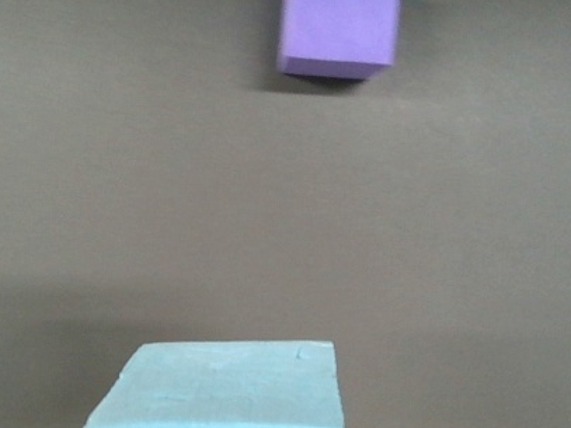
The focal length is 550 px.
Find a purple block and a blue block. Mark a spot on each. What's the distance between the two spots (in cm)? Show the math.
Purple block: at (340, 14), depth ≈ 30.7 cm
Blue block: at (216, 427), depth ≈ 11.7 cm
Difference in the image plane ≈ 19.4 cm
Depth difference = 30.7 - 11.7 = 19.0 cm
Total distance = √(difference in the image plane² + depth difference²) = √(19.4² + 19.0²) = 27.2 cm
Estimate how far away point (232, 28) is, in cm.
35.9
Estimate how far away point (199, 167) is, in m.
0.379
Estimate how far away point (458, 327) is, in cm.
40.8
